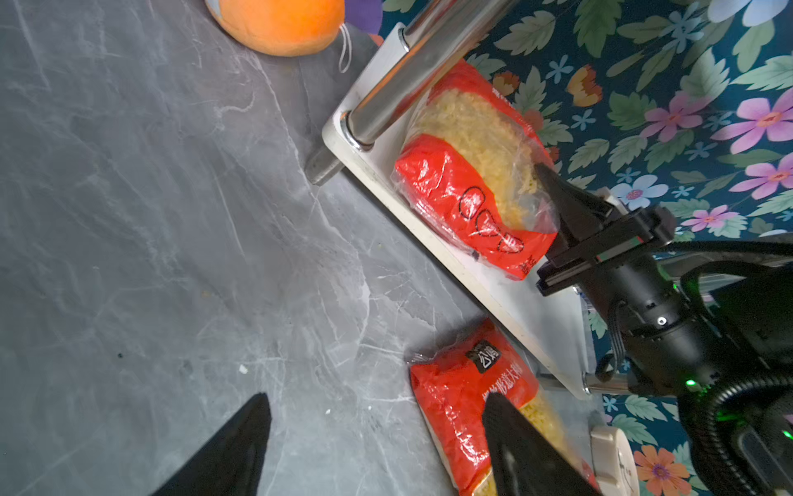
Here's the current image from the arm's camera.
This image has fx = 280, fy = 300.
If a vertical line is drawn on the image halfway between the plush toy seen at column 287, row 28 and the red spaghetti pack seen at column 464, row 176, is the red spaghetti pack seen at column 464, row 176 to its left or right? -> right
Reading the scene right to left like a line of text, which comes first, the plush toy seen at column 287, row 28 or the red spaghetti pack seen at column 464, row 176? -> the red spaghetti pack
